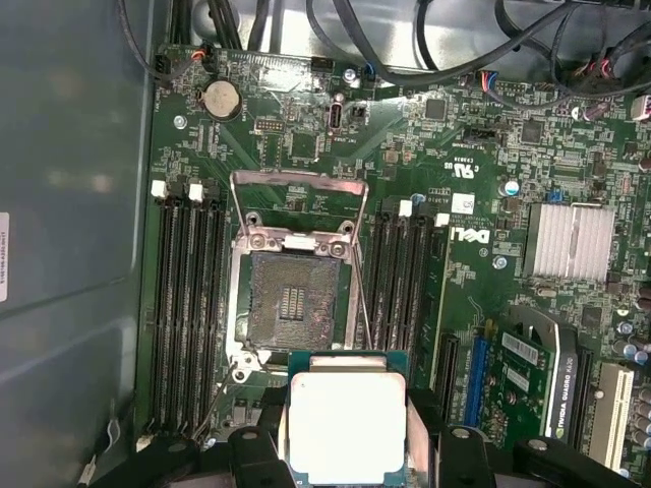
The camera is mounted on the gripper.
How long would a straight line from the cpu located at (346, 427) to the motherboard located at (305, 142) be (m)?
0.158 m
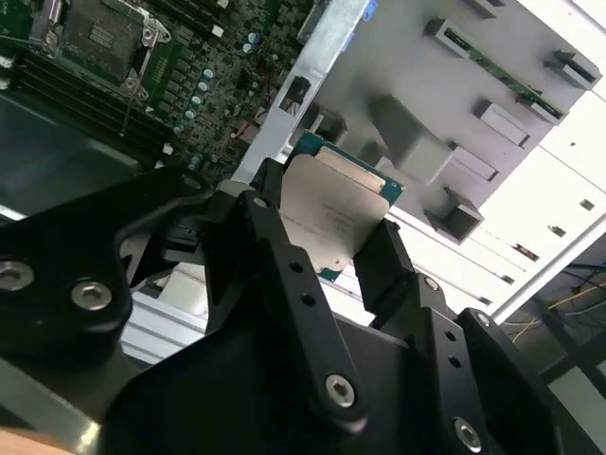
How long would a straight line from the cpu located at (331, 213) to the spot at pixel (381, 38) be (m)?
0.249 m
